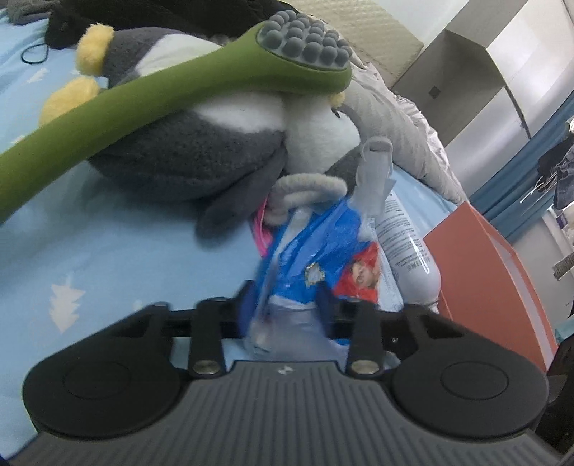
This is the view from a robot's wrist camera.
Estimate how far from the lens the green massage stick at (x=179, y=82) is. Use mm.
approx. 127 millimetres
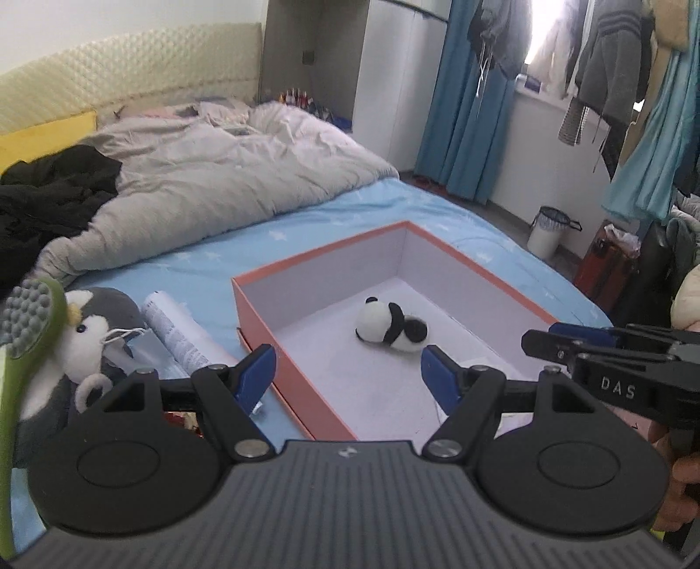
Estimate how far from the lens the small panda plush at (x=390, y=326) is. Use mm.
approx. 445 millimetres
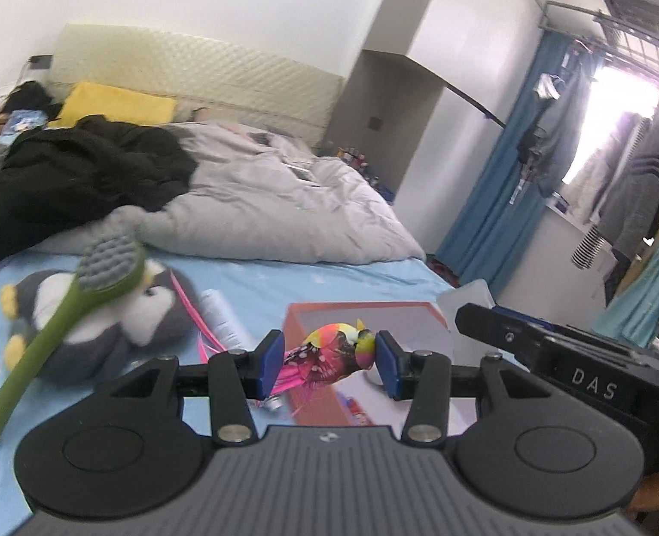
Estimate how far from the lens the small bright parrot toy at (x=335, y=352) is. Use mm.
approx. 147 millimetres
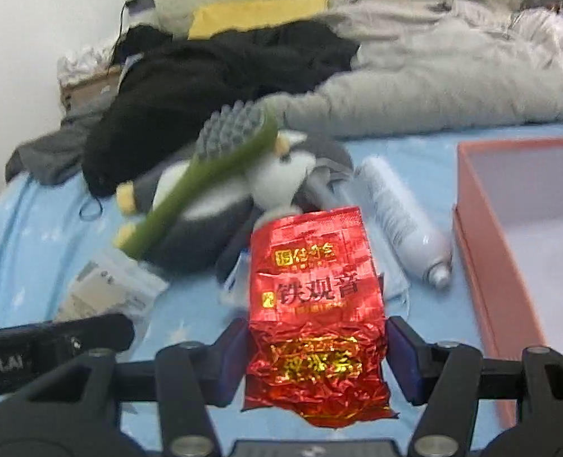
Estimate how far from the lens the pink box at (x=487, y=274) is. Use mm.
approx. 336 millimetres
